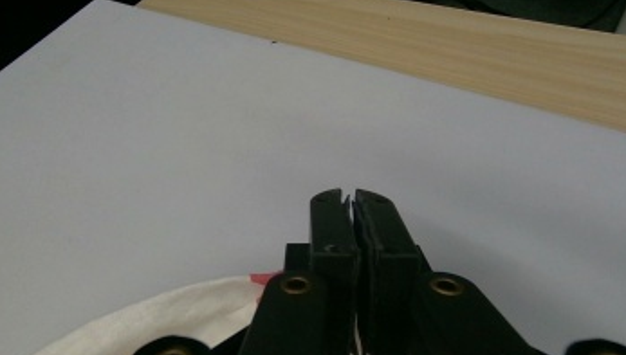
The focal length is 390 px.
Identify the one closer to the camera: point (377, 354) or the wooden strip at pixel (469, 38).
Point (377, 354)
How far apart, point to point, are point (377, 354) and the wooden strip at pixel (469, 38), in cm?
23.6 cm
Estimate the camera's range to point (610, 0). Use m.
1.182 m
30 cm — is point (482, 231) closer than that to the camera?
Yes
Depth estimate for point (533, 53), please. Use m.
0.240 m
